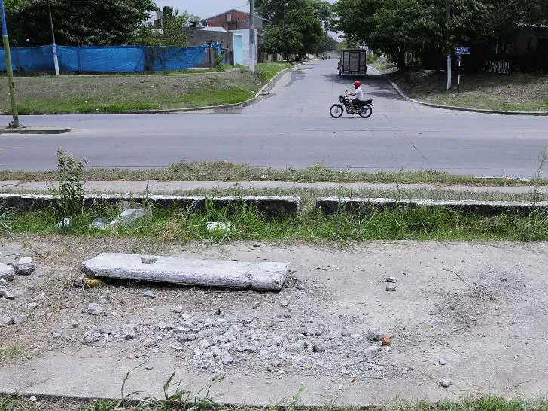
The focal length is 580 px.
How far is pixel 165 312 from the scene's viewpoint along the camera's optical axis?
194 inches

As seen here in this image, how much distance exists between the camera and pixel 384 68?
61617 mm

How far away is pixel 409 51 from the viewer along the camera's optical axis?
49.6m

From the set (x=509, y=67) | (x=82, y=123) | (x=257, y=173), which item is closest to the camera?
(x=257, y=173)

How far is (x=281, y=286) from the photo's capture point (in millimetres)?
5404

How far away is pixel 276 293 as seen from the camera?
5363 millimetres

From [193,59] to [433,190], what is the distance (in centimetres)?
3587

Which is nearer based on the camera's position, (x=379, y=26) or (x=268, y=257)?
(x=268, y=257)

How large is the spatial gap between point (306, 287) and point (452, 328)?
1398mm

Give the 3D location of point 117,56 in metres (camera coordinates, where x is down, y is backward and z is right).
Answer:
(-10.48, -40.22, -11.06)

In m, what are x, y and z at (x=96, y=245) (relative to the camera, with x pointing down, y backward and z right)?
(0.47, -6.71, -2.09)

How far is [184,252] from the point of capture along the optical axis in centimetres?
658

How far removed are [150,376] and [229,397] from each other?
1.97 ft

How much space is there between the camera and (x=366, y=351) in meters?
4.26

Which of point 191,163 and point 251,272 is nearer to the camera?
point 251,272

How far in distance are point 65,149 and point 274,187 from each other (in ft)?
25.7

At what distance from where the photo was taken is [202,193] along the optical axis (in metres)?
9.14

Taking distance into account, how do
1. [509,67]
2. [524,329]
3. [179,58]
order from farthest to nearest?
[179,58], [509,67], [524,329]

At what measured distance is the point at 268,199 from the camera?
7.84 metres

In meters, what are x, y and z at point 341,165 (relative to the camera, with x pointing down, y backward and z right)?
(-0.85, -12.55, 1.44)

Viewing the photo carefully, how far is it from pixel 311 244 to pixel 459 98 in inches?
973

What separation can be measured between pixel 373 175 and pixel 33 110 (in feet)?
66.7

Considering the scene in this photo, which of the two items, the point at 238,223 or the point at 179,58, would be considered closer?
the point at 238,223
